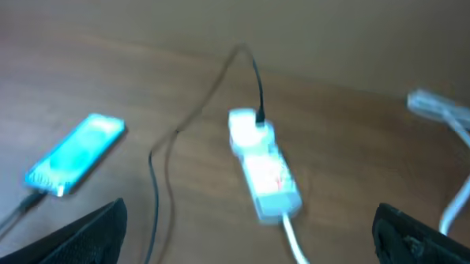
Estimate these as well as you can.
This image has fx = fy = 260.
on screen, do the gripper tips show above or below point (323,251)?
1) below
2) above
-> 2
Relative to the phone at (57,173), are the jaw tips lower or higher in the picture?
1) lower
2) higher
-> 1
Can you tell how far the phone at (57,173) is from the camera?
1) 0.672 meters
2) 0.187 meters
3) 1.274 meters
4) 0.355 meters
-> 4
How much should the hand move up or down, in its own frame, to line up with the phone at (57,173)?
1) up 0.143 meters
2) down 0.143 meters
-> 2
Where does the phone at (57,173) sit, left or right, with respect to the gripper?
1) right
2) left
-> 2
